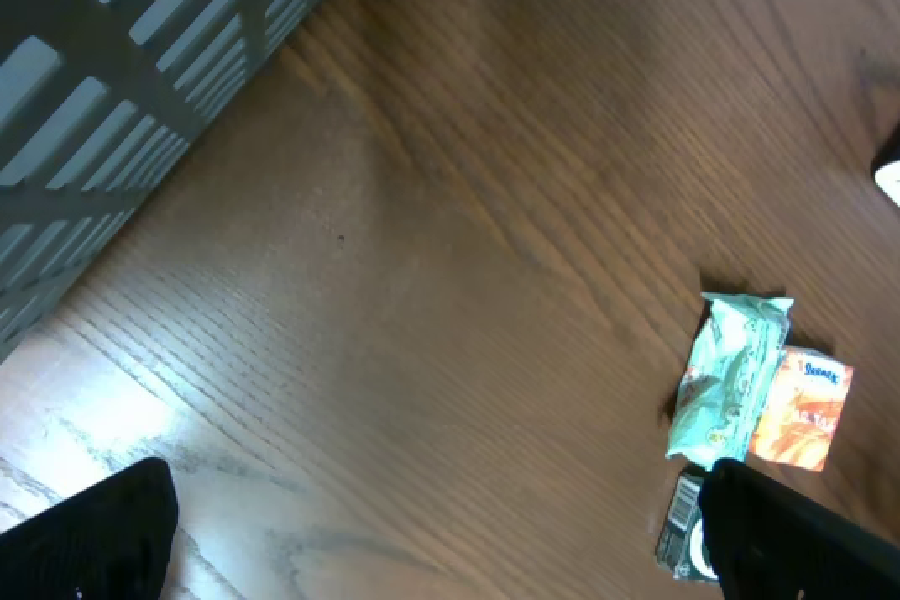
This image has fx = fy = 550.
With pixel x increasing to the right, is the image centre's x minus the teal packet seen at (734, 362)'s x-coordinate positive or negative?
negative
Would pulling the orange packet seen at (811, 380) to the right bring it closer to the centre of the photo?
no
